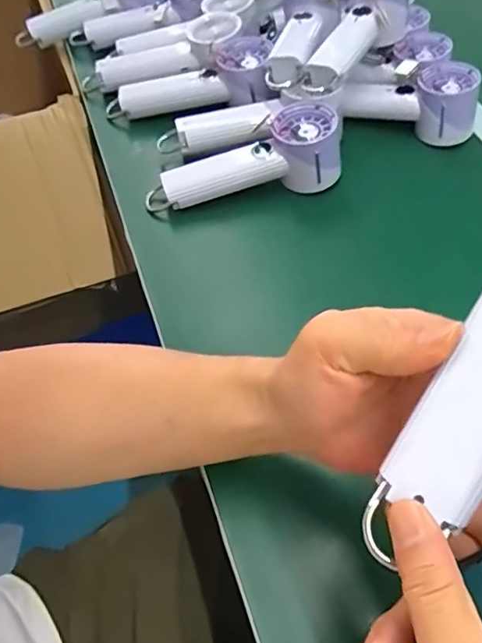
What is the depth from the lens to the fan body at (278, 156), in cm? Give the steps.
Edges: (147, 193), (342, 166)
Physical span across the line of sight ≈ 19.1 cm
Apparent span = √((342 − 147)² + (193 − 166)²) = 197 px
Focal length ≈ 530 px
Distance = focal length × physical span / apparent span = 530 × 19.1 / 197 = 51.4 cm
